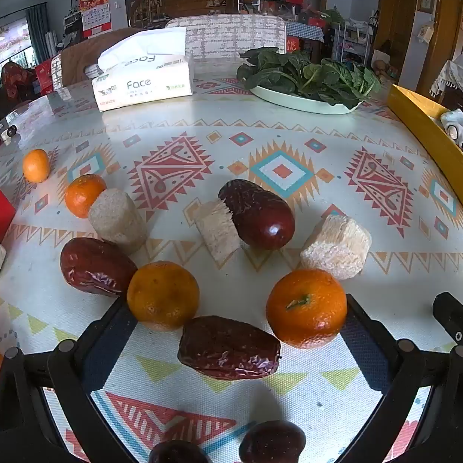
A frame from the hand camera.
Which has the lower depth value, the smooth date at column 263, row 220 or the wrinkled date at column 224, row 349? Use a full sentence.

In this photo, of the smooth date at column 263, row 220 and the wrinkled date at column 224, row 349, the one closer to the camera is the wrinkled date.

How wide must the gripper open to fit around the smooth date at column 263, row 220? In cm, please. Use a full sentence.

A gripper closing on the smooth date at column 263, row 220 needs an opening of about 2.9 cm.

Tell me the distance from the viewpoint to the tissue pack at column 151, row 77. In cm, please. Use a full sentence.

Along the camera's viewing axis, the tissue pack at column 151, row 77 is 23.7 cm out.

